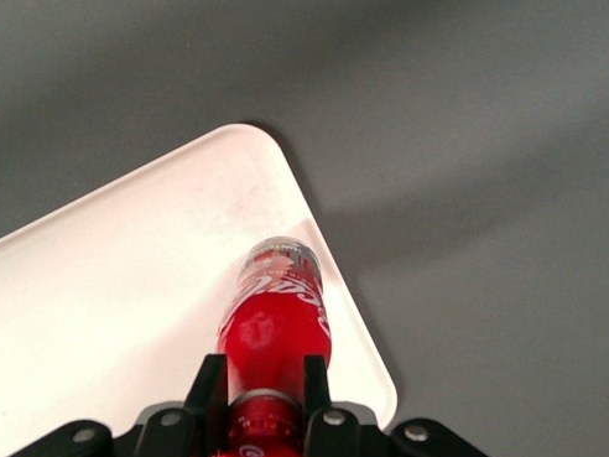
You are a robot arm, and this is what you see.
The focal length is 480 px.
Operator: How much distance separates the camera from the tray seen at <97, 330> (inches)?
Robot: 14.6 in
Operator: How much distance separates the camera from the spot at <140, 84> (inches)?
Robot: 13.2 in
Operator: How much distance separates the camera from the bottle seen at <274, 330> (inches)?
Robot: 7.4 in
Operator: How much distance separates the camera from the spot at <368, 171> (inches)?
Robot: 13.7 in
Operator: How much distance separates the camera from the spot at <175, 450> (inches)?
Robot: 4.0 in
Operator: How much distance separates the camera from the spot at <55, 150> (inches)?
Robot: 13.6 in
